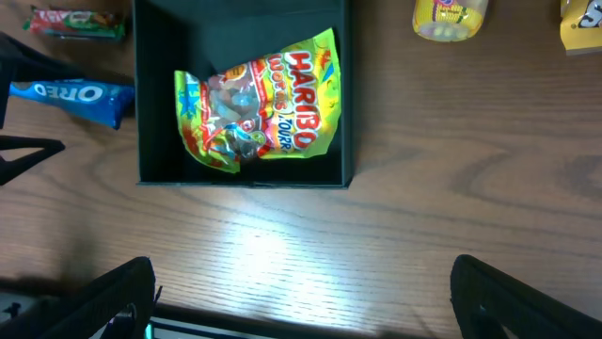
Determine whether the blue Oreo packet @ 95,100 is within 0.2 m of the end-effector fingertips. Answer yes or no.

no

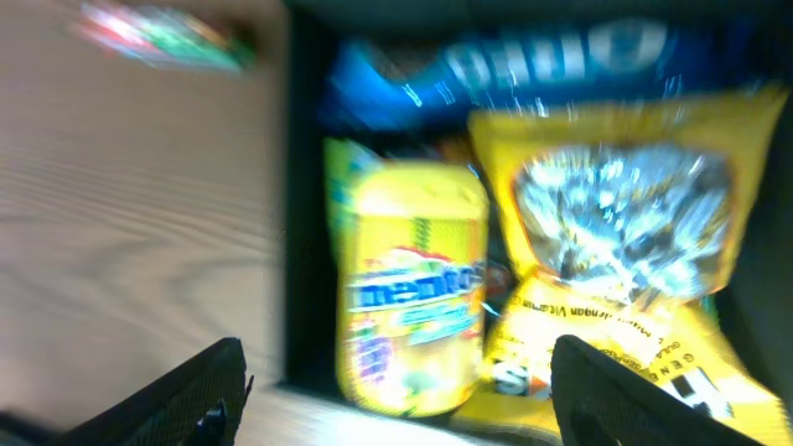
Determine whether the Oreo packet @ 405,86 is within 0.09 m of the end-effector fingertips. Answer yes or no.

no

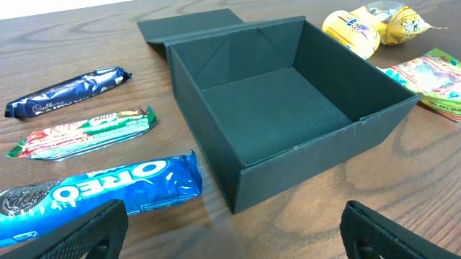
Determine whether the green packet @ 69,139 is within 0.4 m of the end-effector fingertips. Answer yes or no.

yes

